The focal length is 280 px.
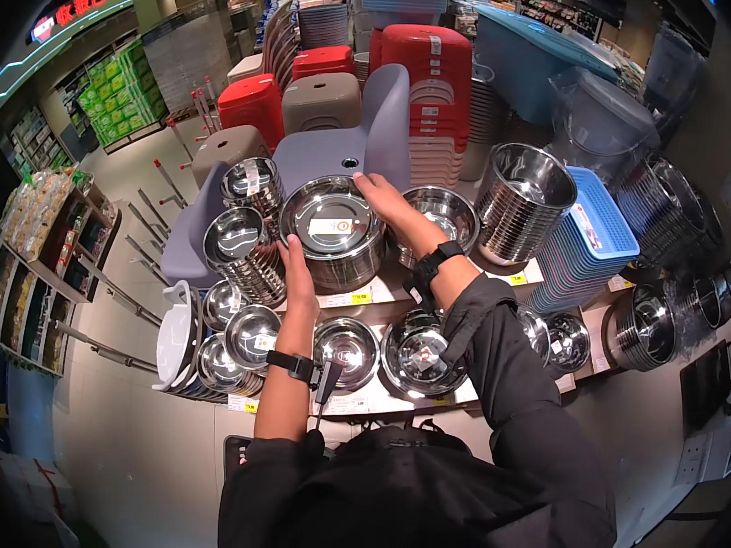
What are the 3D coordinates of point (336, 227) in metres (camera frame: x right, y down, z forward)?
(-0.052, -0.084, 0.503)

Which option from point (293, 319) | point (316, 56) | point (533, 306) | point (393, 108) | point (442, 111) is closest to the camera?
point (293, 319)

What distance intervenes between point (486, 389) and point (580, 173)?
2.130 feet

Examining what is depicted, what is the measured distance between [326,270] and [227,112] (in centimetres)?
99.0

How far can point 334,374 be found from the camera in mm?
406

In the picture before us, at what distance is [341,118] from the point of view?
0.82 m

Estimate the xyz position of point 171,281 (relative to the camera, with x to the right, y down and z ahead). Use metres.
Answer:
(-0.667, 0.027, 0.792)

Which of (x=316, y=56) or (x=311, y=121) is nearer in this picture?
(x=311, y=121)

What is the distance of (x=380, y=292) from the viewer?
57.5cm

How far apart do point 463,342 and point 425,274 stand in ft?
0.39

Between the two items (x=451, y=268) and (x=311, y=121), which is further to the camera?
(x=311, y=121)

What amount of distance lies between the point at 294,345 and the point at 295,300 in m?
0.07

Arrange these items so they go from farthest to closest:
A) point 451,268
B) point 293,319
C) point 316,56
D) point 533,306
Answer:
point 316,56
point 533,306
point 293,319
point 451,268

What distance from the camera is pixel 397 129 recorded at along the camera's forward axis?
19.35 inches

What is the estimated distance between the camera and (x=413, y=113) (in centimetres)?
79.1

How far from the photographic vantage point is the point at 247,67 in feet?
3.51

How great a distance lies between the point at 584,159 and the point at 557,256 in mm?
359

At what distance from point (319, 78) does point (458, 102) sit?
1.657ft

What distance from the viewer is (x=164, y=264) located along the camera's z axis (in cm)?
80.0

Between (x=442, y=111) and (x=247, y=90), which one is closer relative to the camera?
(x=442, y=111)

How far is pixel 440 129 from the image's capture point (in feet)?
2.79

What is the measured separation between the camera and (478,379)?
285 mm

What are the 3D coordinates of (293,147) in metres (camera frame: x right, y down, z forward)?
(-0.209, -0.364, 0.734)
